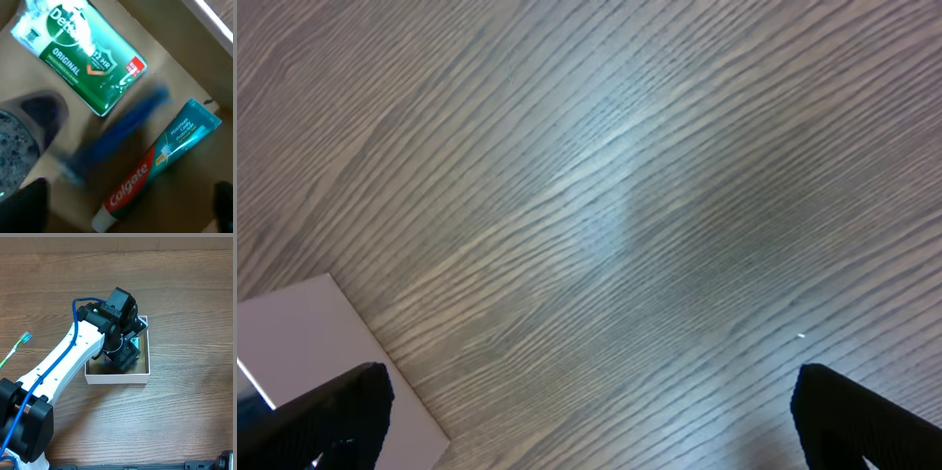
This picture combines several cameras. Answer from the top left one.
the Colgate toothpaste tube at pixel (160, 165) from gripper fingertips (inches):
4.1
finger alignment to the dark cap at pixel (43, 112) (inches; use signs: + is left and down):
[+2.3, -0.3]
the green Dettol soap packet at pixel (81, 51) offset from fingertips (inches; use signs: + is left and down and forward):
[+1.4, -1.6, +3.4]
